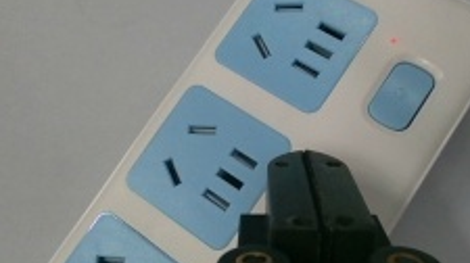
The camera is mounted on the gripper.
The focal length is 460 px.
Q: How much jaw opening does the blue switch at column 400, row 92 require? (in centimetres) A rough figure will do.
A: 1 centimetre.
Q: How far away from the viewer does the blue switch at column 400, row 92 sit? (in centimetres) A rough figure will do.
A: 12 centimetres.
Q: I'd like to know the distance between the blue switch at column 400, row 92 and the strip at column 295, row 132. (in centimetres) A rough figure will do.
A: 3 centimetres.
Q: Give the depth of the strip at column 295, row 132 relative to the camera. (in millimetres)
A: 117 millimetres.
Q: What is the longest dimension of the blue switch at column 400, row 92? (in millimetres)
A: 17 millimetres.
